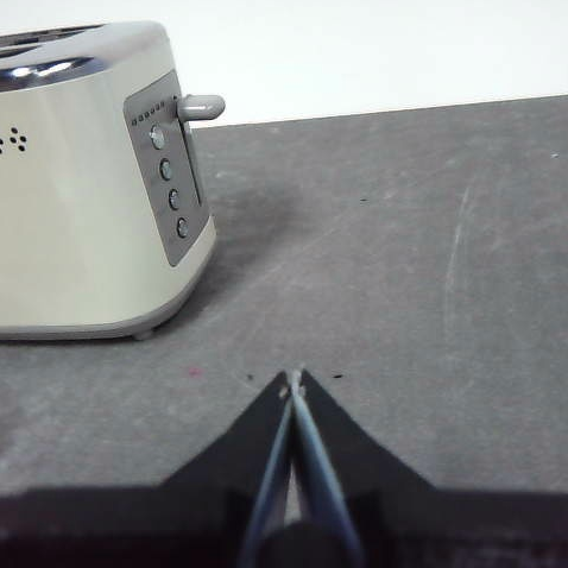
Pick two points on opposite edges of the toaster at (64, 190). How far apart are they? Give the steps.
Physical size ≈ 20.1 cm
Endpoints: (64, 29), (64, 338)
Apparent size = 338 - 29 = 309 px
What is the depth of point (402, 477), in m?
0.083
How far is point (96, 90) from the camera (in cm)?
28.6
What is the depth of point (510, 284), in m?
0.365
